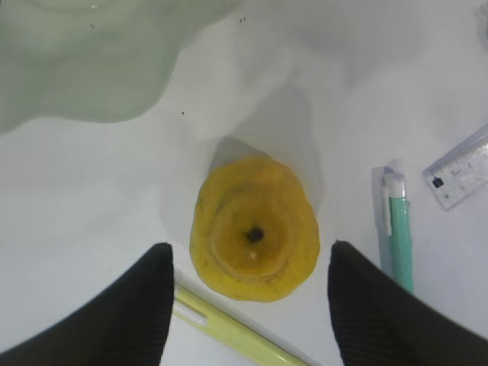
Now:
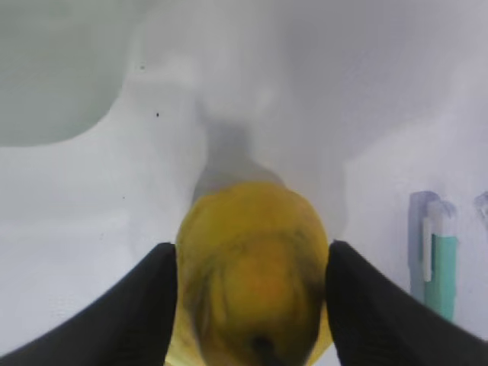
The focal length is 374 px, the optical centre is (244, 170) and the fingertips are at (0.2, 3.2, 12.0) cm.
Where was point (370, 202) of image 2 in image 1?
[342, 175]
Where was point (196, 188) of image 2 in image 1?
[209, 165]
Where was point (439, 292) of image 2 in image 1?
[398, 242]
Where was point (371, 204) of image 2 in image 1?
[343, 177]
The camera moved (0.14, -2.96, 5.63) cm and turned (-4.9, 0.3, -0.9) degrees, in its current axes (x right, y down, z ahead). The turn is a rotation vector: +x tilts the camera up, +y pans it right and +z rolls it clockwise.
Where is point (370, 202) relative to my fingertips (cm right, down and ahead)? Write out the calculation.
Same point in image 1: (342, 175)
Lens distortion: small
Without the rotation = (342, 175) rotated by (4.9, -0.3, 0.9) degrees = (340, 145)
Disparity in y = 145 - 202 = -57 px
Pixels from centre = 145 - 170 = -25 px
Depth = (focal length * move down - pixels from centre * move ahead) / disparity = (374 * (-2.96) - (-25) * 5.63) / (-57) = (-1107.04 - (-140.75)) / (-57) = -966.29 / (-57) = 17.0 cm
Right of the camera = (x - centre x) * depth / focal length = (370 - 244) * 17.0 / 374 = 5.7 cm
Down from the camera = (y - centre y) * depth / focal length = (202 - 170) * 17.0 / 374 = 1.5 cm
From the fingertips = (right, down, depth) - fingertips = (5.7, 1.5, 17.0) - (0.2, 3.2, 12.0) = (5.5, -1.7, 5.0) cm
Is that point where the fingertips would close? no
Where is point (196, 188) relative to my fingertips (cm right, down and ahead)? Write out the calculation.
Same point in image 1: (209, 165)
Lens distortion: small
Without the rotation = (209, 165) rotated by (4.9, -0.3, 0.9) degrees = (207, 132)
Disparity in y = 132 - 188 = -56 px
Pixels from centre = 132 - 170 = -38 px
Depth = (focal length * move down - pixels from centre * move ahead) / disparity = (374 * (-2.96) - (-38) * 5.63) / (-56) = (-1107.04 - (-213.94)) / (-56) = -893.1 / (-56) = 15.9 cm
Right of the camera = (x - centre x) * depth / focal length = (196 - 244) * 15.9 / 374 = -2.0 cm
Down from the camera = (y - centre y) * depth / focal length = (188 - 170) * 15.9 / 374 = 0.8 cm
From the fingertips = (right, down, depth) - fingertips = (-2.0, 0.8, 15.9) - (0.2, 3.2, 12.0) = (-2.2, -2.4, 3.9) cm
Is that point where the fingertips would close? no
